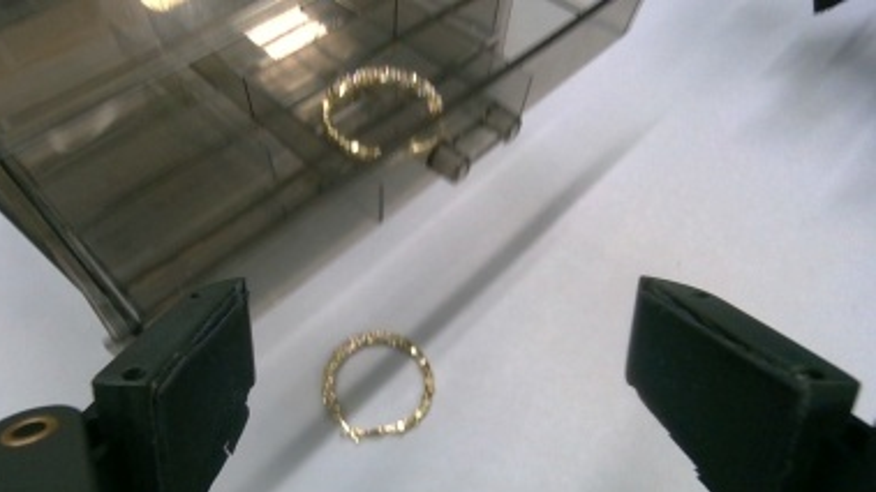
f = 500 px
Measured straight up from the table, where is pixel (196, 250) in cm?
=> 3.2 cm
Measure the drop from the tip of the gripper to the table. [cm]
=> 9.3 cm
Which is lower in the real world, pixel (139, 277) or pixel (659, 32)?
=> pixel (659, 32)
